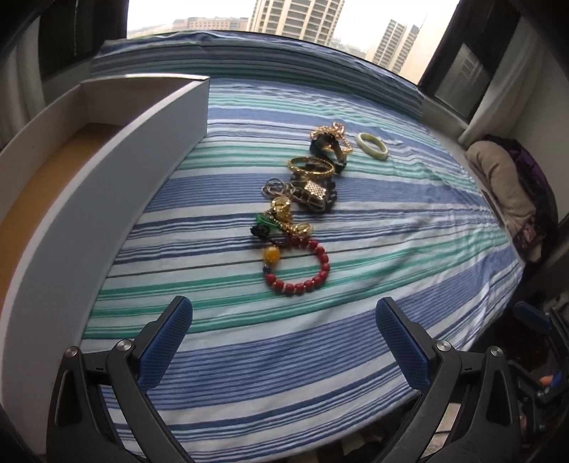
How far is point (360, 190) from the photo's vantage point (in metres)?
0.322

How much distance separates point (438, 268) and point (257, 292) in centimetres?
27.5

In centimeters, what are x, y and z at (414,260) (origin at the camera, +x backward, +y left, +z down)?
(-27.2, -18.8, 3.6)

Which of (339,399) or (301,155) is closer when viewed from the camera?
(339,399)

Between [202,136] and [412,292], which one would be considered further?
[202,136]

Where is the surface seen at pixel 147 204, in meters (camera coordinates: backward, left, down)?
(-0.218, 0.157, -0.036)

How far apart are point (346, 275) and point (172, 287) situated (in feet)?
0.589

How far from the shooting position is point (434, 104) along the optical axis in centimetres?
70.0

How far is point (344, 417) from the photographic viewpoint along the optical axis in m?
0.147

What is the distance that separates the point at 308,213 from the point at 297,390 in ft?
0.655

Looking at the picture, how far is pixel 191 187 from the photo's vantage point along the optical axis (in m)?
0.250

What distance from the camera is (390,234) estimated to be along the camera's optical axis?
0.284 m

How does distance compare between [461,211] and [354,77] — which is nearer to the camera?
[461,211]

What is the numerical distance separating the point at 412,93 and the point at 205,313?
3.252ft

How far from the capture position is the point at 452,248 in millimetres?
313

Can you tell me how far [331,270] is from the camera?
234 mm

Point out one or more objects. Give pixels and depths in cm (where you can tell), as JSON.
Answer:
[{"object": "bed", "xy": [409, 228], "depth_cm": 30.1}, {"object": "dark watch", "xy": [328, 144], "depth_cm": 35.3}, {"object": "long white box", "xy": [117, 178], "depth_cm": 15.1}, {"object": "beige cushion", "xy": [501, 185]}, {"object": "red bead bracelet", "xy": [302, 267]}, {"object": "gold bangle", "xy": [311, 166]}]

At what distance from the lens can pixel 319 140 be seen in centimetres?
32.9
